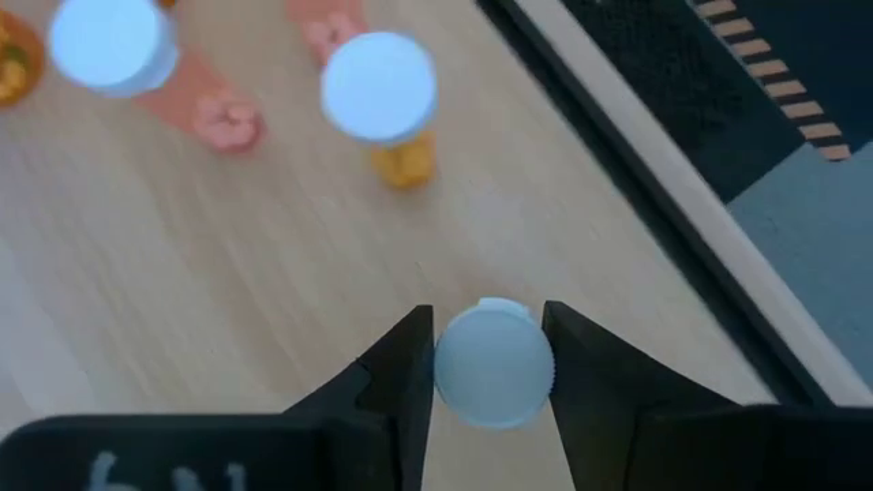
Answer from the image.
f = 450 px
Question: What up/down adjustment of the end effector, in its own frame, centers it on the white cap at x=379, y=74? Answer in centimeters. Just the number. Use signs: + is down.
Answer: -5.7

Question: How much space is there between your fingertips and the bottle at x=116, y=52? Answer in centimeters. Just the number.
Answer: 11.0

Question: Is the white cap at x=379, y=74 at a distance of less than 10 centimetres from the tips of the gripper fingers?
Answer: Yes.

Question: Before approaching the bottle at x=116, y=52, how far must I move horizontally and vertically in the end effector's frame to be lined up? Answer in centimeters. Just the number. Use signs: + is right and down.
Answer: [-8.9, -6.3]

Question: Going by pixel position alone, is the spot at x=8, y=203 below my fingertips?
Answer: No.

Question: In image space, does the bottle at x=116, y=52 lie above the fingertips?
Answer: Yes.

